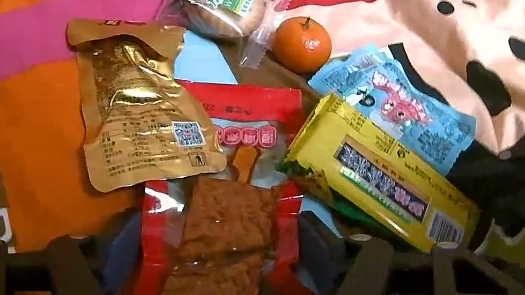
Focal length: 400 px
If the gold foil packet at (149, 129) should be pushed away from the small orange at (301, 44), do the fingers go on its right or left side in the camera image?
right
Which way, leftward or rightward in the camera's view, must the gold foil packet at (149, 129) be slid to knock into the small orange at (301, 44)?
rightward
